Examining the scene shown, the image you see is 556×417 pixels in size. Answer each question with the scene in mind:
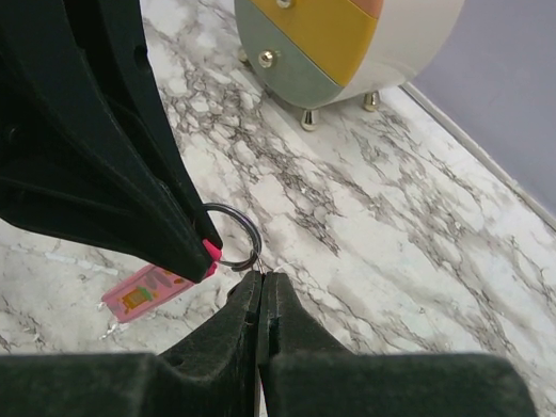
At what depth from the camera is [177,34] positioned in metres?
0.621

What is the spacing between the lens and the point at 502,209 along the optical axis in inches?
22.56

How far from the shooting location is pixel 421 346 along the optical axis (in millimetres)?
401

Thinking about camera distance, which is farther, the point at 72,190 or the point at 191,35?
the point at 191,35

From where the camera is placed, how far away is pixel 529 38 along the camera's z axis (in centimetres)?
56.7

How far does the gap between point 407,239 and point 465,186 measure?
6.42 inches

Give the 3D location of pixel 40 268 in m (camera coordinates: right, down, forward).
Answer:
(-0.200, 0.050, 0.351)

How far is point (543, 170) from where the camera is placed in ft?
1.978

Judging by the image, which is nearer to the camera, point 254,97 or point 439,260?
point 439,260

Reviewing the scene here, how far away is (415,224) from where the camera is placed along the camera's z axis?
50.7 centimetres

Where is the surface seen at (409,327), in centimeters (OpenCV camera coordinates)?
(13.1, 11.9, 41.1)

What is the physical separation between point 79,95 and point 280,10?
17.16 inches

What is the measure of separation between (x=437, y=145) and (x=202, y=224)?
1.783ft

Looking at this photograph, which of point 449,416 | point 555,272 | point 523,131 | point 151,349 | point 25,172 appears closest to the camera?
point 449,416

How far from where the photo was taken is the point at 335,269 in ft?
1.415

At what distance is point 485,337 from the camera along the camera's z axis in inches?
16.86

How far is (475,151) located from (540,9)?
0.202m

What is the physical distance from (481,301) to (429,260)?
71 mm

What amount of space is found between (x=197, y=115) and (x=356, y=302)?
0.960 ft

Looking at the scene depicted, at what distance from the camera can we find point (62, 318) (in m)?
0.330

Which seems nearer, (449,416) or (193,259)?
(449,416)

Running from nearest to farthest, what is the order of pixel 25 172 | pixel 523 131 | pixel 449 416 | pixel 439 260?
pixel 449 416 < pixel 25 172 < pixel 439 260 < pixel 523 131

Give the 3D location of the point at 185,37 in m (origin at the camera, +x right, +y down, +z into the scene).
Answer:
(-0.135, -0.247, 0.620)
